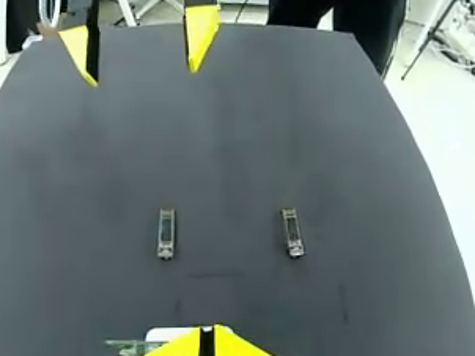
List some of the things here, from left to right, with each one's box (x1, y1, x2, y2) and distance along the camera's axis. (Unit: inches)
1. small metal connector: [157, 208, 176, 260], 13.9 in
2. small metal connector: [280, 208, 305, 258], 13.4 in

